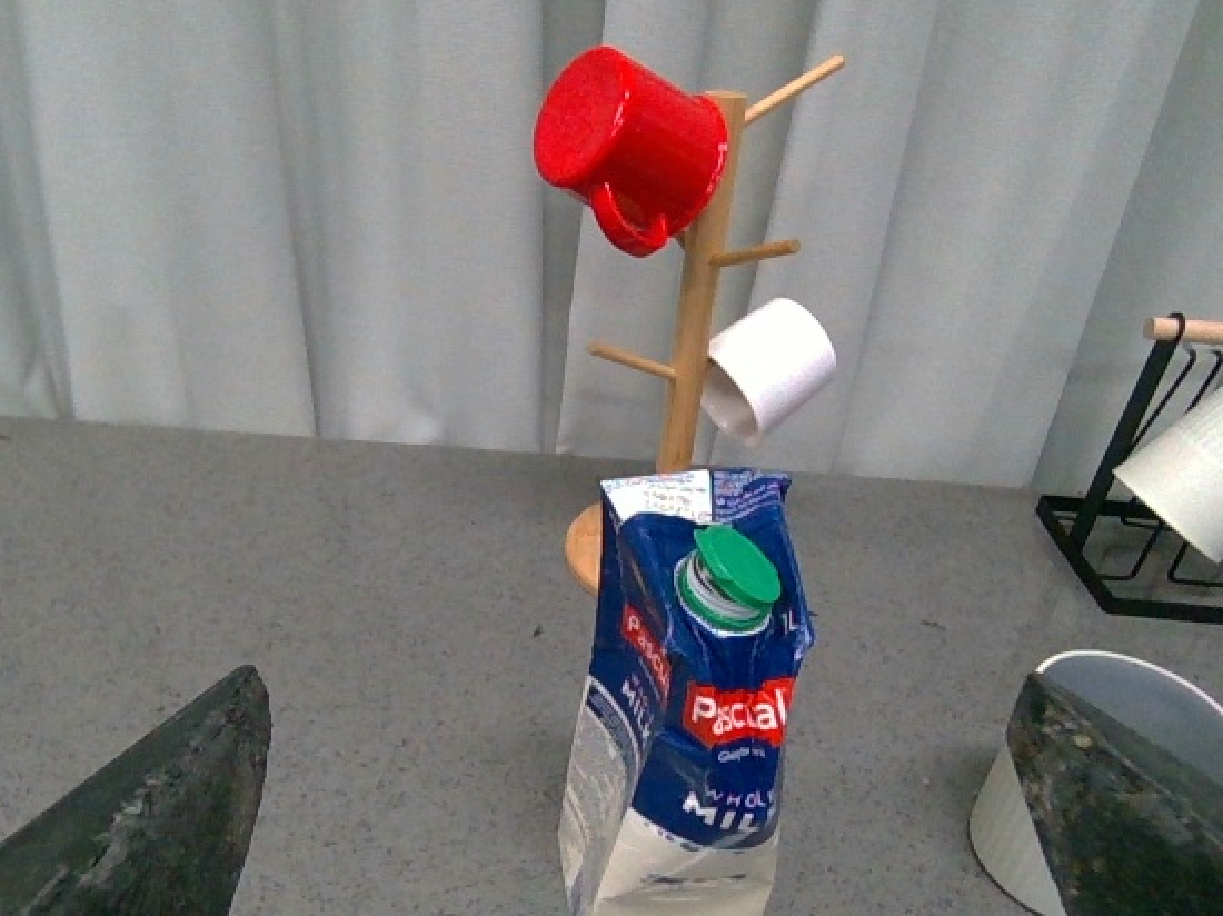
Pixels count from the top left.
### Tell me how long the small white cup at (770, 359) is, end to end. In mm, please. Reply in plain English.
Based on the photo, the length of the small white cup at (770, 359) is estimated at 90 mm.

